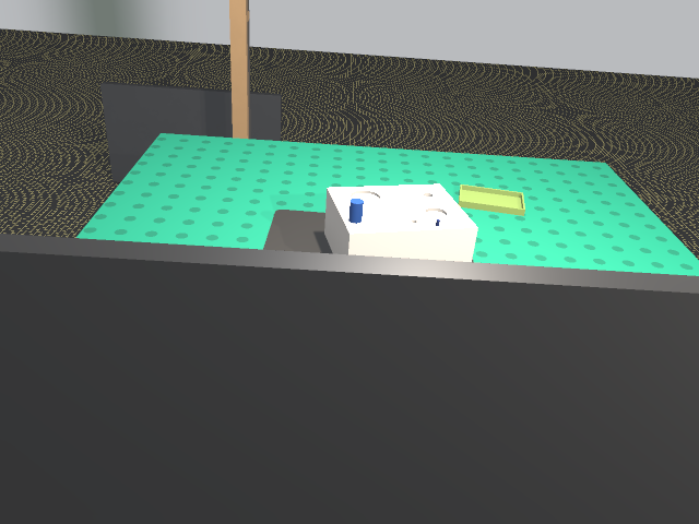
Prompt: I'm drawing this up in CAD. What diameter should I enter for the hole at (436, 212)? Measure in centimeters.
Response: 3.2 cm.

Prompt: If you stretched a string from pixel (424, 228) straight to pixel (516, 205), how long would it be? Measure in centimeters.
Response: 34.4 cm.

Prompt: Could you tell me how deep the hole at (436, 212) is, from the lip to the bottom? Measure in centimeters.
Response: 0.5 cm.

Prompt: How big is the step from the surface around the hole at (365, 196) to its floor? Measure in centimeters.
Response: 0.4 cm.

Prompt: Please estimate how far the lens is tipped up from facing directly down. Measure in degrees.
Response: 60 deg.

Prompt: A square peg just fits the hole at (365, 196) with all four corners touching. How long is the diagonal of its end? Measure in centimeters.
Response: 4.5 cm.

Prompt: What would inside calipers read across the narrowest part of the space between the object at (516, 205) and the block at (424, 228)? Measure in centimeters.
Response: 10.6 cm.

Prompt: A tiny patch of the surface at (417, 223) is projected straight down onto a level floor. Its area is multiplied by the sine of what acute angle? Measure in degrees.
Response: 89 deg.

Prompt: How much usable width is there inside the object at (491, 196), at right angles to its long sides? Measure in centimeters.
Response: 7.1 cm.

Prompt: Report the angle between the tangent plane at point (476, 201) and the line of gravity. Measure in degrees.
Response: 84 deg.

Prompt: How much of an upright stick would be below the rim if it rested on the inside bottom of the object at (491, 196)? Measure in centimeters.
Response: 0.9 cm.

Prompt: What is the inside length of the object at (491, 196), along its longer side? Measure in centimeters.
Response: 11.0 cm.

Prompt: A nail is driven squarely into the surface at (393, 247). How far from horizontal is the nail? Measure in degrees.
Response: 0 deg.

